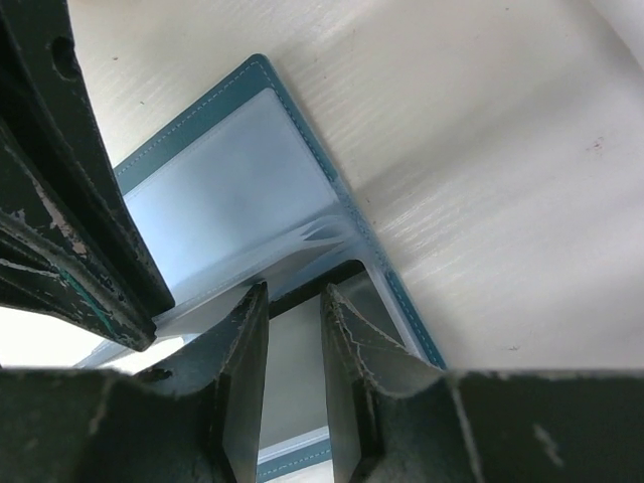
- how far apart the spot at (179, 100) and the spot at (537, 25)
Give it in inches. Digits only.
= 5.6
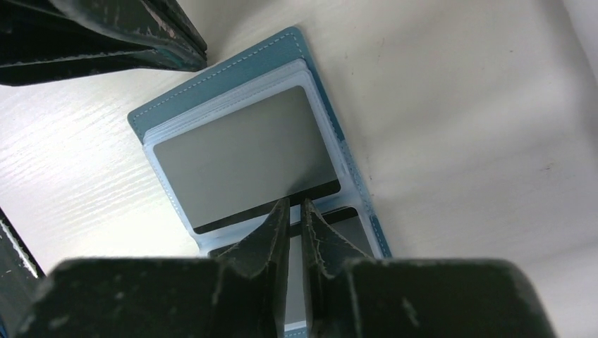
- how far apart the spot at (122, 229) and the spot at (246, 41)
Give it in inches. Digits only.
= 5.5
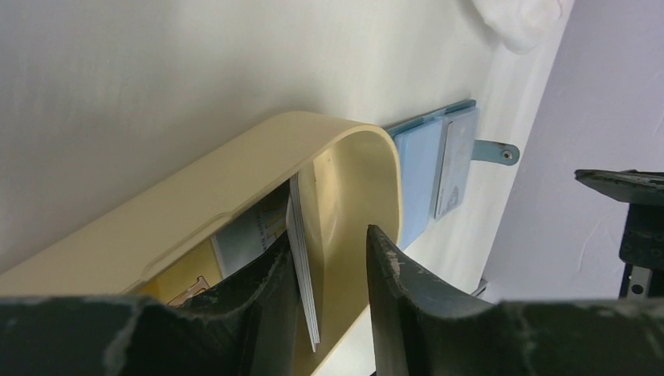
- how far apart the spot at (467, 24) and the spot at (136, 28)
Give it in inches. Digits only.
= 9.7
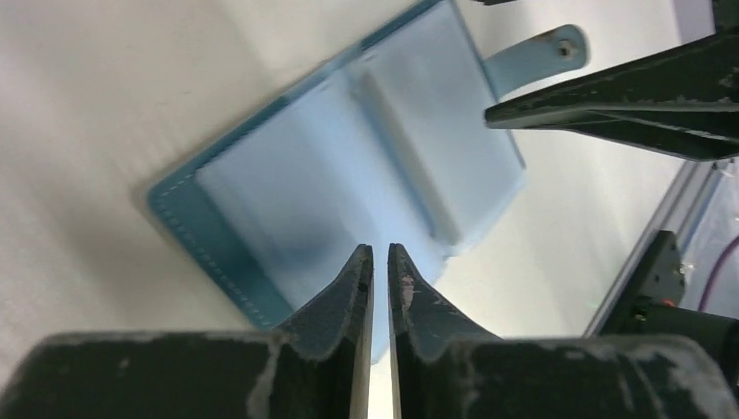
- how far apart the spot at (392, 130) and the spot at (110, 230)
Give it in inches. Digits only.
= 4.0
